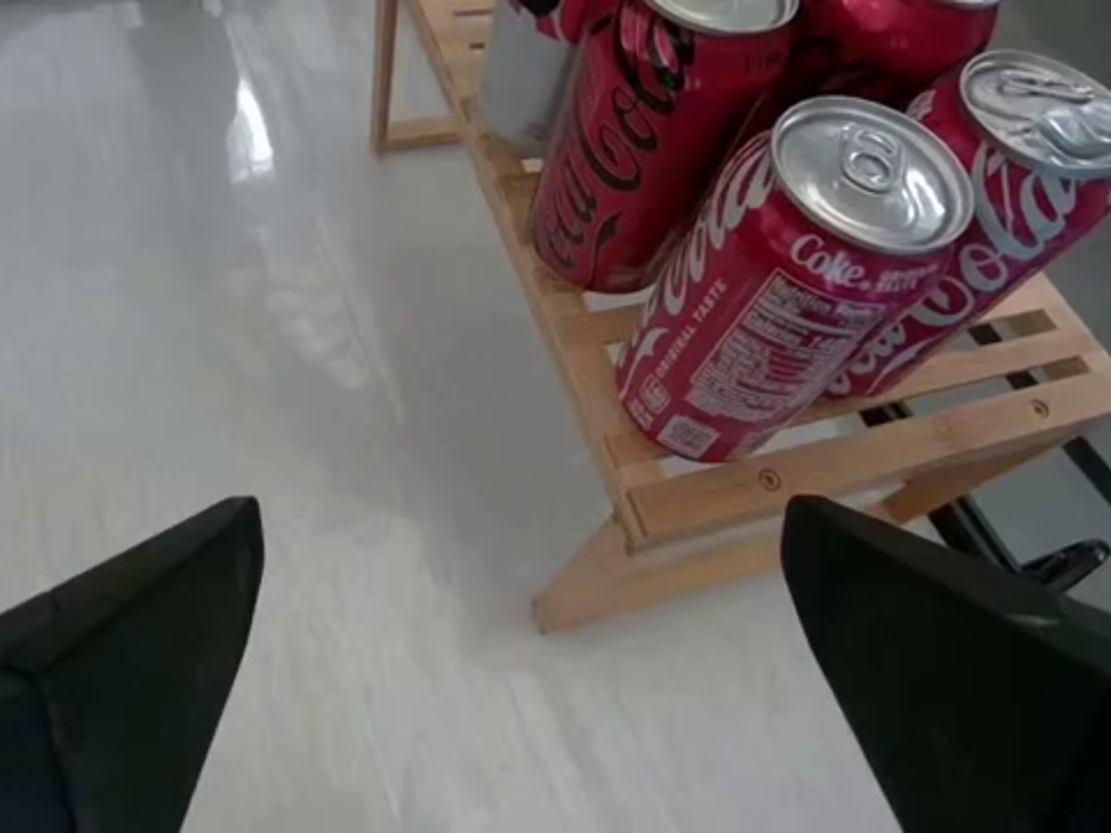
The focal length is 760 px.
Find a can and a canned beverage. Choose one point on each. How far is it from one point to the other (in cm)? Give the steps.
Can: at (1045, 135), depth ≈ 20.6 cm
Canned beverage: at (834, 218), depth ≈ 18.6 cm
Offset across the image ≈ 7.4 cm
Depth offset = 20.6 − 18.6 = 2.0 cm
Total distance = √(offset across the image² + depth offset²) = √(7.4² + 2.0²) = 7.7 cm
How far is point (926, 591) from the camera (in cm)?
8.0
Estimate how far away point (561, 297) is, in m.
0.320
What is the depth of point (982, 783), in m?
0.073
